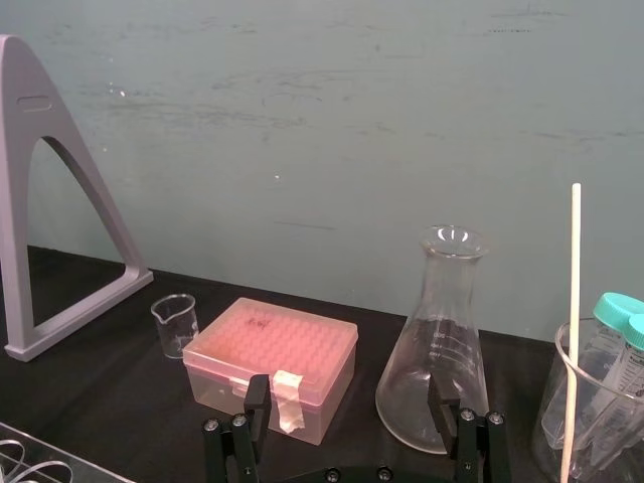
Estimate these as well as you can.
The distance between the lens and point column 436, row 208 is 0.632m.
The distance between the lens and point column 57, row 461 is 0.206m.
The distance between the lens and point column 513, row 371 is 0.346m.
